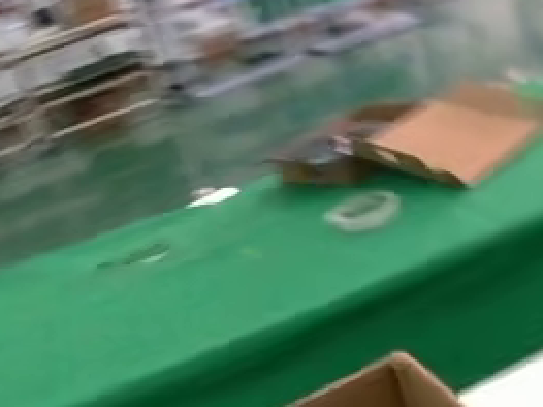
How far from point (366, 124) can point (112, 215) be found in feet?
10.76

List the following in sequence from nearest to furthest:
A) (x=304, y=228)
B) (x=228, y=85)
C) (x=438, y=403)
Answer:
(x=438, y=403) < (x=304, y=228) < (x=228, y=85)

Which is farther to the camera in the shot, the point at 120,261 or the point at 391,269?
the point at 120,261

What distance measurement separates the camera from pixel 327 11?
22.490 feet

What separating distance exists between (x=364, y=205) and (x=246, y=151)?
12.339 ft

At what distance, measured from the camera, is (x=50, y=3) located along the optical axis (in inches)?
277.10

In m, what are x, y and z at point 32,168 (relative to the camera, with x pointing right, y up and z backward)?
(-1.792, 0.263, -6.330)

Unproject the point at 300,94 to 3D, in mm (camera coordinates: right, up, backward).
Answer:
(214, 779, -5809)

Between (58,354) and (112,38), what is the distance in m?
5.98

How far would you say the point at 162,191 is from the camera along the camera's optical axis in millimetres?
4601

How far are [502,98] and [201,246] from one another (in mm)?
524

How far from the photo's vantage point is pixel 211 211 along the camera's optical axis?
4.359 ft

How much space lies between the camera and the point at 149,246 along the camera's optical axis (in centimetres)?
125.7

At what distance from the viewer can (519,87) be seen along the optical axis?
4.533 feet

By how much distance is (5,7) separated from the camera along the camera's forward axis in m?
7.08

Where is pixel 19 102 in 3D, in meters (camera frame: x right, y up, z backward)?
(-1.978, 0.799, -6.653)

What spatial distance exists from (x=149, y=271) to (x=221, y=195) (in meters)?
0.27

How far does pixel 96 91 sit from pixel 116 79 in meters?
0.19

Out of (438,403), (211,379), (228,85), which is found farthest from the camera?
(228,85)

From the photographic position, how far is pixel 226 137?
17.435ft

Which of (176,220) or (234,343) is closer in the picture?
(234,343)

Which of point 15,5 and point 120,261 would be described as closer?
point 120,261

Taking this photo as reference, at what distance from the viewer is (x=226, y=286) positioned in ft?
3.37
